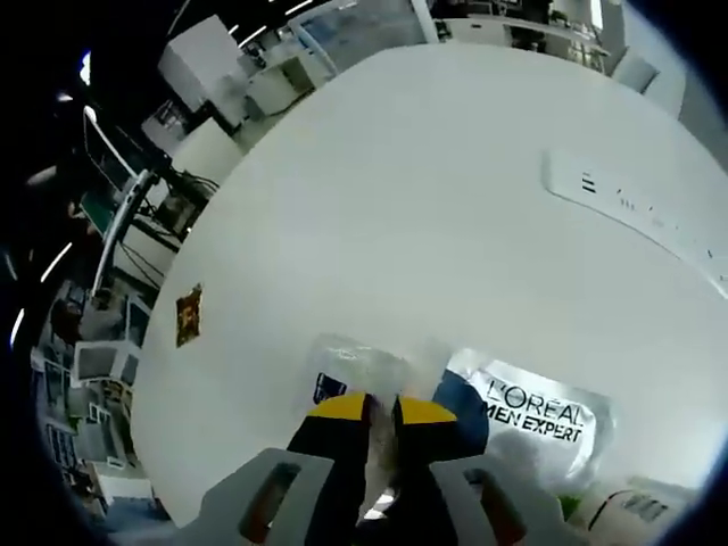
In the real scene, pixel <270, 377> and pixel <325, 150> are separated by 239 millimetres, point to point.
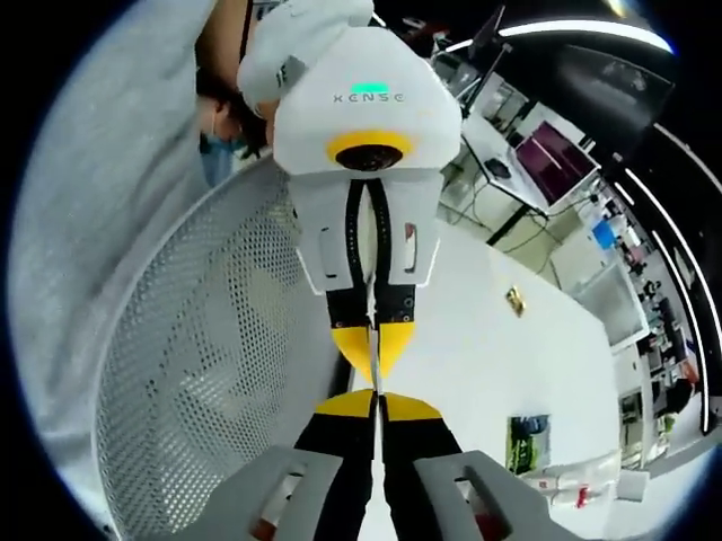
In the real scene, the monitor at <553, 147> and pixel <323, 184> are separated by 850 millimetres, point to point.
